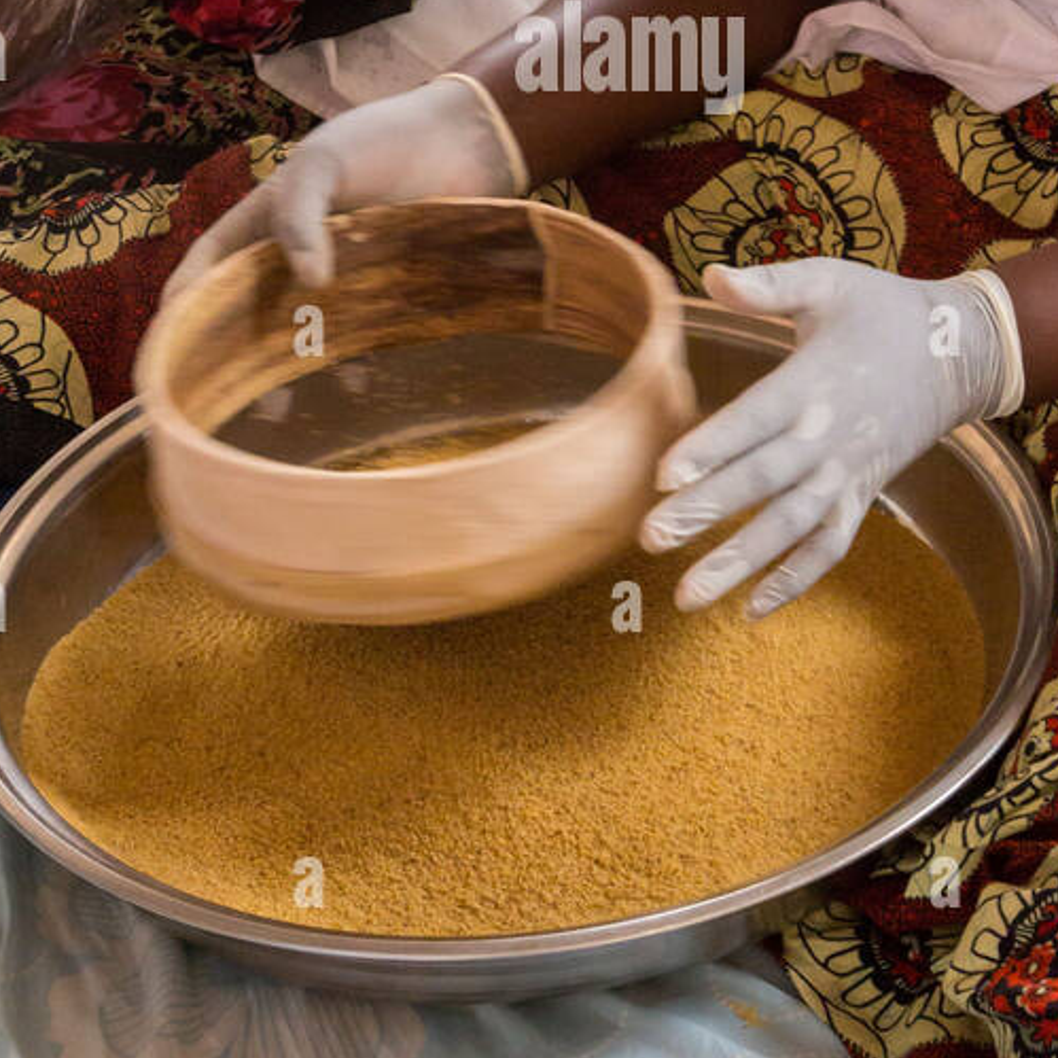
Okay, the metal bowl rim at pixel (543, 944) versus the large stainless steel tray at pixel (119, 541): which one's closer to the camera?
the metal bowl rim
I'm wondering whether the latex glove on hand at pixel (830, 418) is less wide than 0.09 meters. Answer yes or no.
no
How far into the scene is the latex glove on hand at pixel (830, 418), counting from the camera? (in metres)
approx. 1.50 meters
